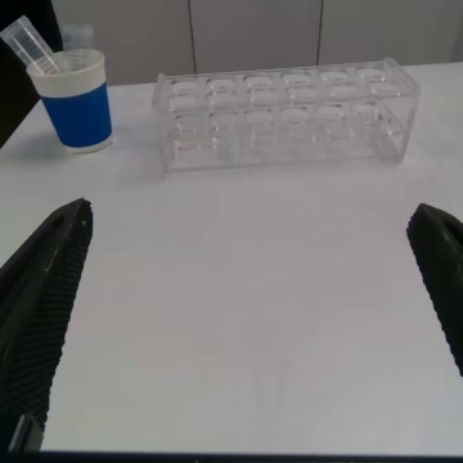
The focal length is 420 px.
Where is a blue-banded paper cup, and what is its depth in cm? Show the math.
Location: (71, 90)
Edges: (68, 72), (89, 150)
Size in pixels = sqrt((89 - 68)^2 + (150 - 72)^2) = 81 px
True size: about 8.6 cm
Distance = focal length * true size / size in pixels = 420 * 8.6 / 81 = 44.6 cm
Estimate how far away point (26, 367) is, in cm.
7.7
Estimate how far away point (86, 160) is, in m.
0.450
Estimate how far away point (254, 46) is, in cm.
131.4
